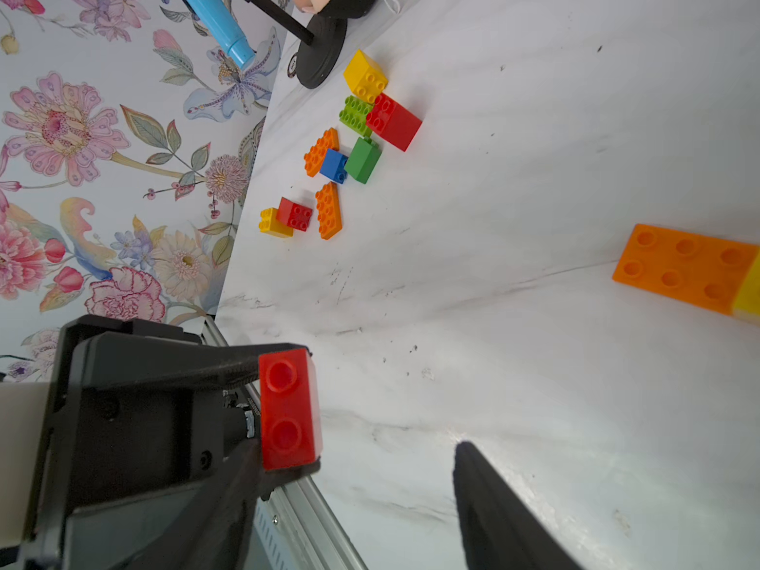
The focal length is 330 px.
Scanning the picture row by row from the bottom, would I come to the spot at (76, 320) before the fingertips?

No.

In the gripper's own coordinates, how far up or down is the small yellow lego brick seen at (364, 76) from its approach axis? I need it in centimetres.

Move 11.4 centimetres up.

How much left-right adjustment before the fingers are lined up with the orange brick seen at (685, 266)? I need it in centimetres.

16.4 centimetres to the right or so.

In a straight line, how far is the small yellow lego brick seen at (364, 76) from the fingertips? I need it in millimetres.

Approximately 361 millimetres.

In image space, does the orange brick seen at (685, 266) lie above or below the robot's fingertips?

The orange brick seen at (685, 266) appears above the robot's fingertips in the photo.

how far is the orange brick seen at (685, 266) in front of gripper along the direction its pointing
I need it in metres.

I'd say 0.087 metres.

